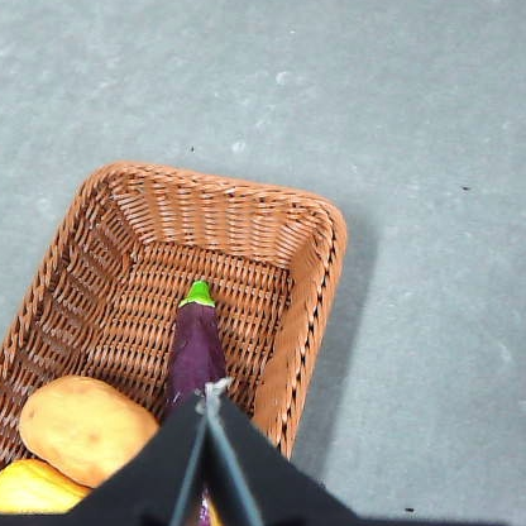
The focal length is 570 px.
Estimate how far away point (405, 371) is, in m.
0.39
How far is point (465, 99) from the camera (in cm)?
47.8
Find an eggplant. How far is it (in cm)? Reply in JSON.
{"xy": [196, 348], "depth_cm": 36.5}
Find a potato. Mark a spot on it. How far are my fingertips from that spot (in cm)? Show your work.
Where the fingertips would meet: at (214, 404), depth ~ 13.4 cm
Potato: at (86, 429), depth ~ 32.6 cm
Forward = object depth - fingertip depth = 32.6 - 13.4 = 19.2 cm
Right of the fingertips ~ -7.3 cm
Down from the fingertips ~ 5.1 cm
Distance = sqrt(forward**2 + right**2 + down**2) = sqrt(19.2**2 + (-7.3)**2 + 5.1**2) = 21.2 cm
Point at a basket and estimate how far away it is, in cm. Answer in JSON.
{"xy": [306, 245], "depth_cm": 39.2}
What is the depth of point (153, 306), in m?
0.42
